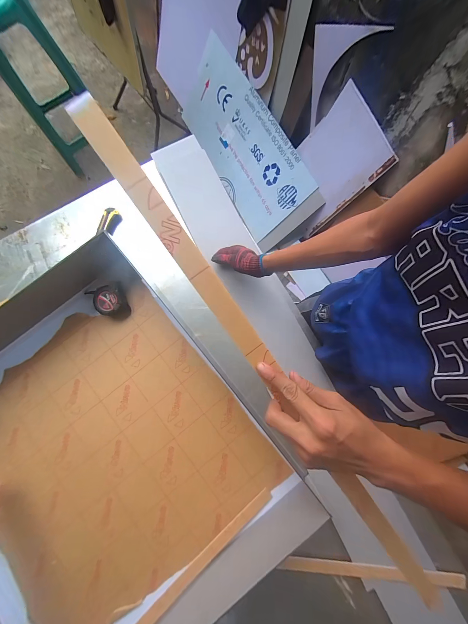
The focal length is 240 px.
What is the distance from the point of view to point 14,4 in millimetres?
865

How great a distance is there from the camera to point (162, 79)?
1493mm

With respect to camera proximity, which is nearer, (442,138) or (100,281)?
(100,281)

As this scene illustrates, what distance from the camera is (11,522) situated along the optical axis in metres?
0.571

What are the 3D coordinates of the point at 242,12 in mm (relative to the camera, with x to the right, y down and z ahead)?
(34, -1210, 991)

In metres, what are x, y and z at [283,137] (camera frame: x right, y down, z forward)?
(0.251, -0.882, 1.231)

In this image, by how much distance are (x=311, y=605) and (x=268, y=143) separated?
1.734 m

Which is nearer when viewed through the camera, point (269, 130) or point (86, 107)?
point (86, 107)

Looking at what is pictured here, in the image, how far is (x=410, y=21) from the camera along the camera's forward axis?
0.640 meters

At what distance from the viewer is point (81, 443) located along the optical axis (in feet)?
1.987

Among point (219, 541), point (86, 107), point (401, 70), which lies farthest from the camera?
point (401, 70)

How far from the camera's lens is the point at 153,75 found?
4.894 ft

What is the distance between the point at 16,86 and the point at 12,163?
1.577 ft

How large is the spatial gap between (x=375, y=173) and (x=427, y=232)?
2.877 ft

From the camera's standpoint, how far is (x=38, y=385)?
0.643m

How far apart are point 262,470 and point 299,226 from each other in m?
1.183

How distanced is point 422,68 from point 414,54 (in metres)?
0.043

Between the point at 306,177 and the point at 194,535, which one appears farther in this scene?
the point at 306,177

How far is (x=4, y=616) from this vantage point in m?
0.523

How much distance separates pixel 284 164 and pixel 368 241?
1088 mm

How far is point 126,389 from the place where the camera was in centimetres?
63.6

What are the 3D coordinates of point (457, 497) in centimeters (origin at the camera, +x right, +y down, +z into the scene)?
(22.3, 18.6, 23.7)

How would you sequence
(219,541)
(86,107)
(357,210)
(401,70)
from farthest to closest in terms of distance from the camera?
(357,210) → (401,70) → (219,541) → (86,107)
